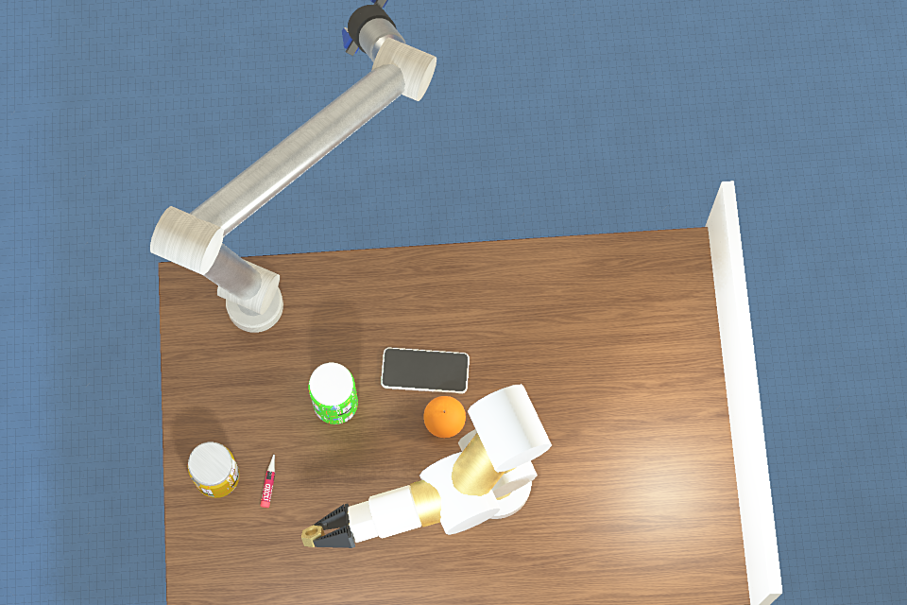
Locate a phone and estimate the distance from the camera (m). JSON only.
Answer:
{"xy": [425, 371], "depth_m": 3.318}

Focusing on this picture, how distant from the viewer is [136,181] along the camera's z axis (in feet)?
14.055

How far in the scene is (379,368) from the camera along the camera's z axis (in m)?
3.328

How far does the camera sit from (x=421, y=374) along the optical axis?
331.6 cm

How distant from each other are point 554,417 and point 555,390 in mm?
46

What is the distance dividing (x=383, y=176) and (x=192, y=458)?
1.260 m

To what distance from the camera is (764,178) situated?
4.286m

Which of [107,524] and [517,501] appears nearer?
[517,501]

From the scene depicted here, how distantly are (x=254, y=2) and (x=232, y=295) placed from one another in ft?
4.488

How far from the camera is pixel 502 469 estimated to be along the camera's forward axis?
114.50 inches

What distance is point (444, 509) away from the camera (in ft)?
9.753

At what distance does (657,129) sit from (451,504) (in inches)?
62.53

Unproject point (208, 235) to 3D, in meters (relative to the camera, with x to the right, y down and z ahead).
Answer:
(-0.345, -0.094, 2.735)

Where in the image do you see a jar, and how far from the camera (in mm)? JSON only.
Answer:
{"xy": [333, 393], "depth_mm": 3176}

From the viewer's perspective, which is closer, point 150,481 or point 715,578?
point 715,578

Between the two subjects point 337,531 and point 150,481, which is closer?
point 337,531

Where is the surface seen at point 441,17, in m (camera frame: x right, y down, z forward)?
(-0.027, -0.645, 4.400)

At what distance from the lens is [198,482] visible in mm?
3174

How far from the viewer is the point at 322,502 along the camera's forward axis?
325.9cm
